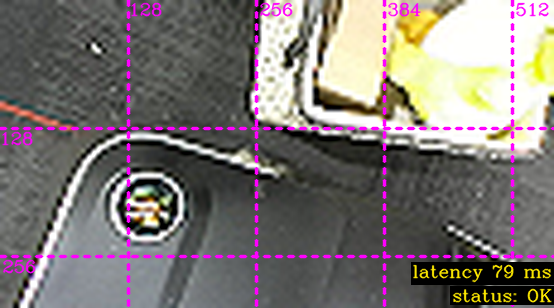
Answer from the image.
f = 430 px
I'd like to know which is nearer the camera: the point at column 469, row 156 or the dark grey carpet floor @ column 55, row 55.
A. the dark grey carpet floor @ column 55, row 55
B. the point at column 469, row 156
A. the dark grey carpet floor @ column 55, row 55
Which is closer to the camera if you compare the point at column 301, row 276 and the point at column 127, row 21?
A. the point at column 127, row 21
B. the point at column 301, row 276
B. the point at column 301, row 276
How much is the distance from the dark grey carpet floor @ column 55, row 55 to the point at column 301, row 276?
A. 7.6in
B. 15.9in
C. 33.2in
B. 15.9in
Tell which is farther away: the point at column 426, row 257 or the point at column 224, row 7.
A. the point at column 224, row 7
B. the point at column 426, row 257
A. the point at column 224, row 7
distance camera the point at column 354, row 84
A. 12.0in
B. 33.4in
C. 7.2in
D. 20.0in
D. 20.0in
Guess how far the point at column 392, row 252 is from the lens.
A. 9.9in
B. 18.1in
B. 18.1in
